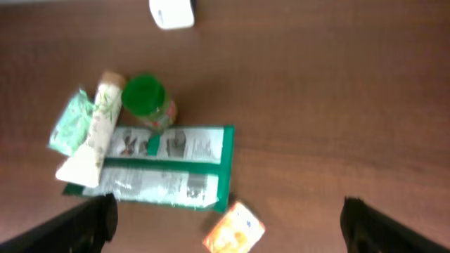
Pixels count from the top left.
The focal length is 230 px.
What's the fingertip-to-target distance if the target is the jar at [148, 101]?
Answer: 0.282 m.
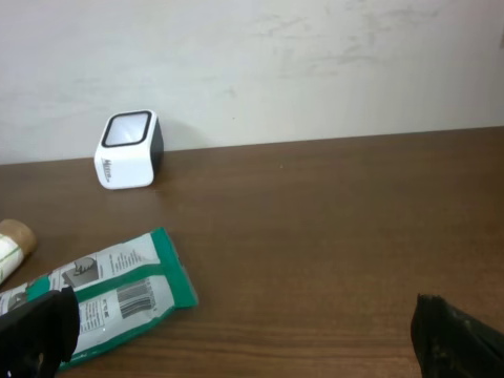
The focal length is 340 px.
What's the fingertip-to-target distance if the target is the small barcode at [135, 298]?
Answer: 0.244 m.
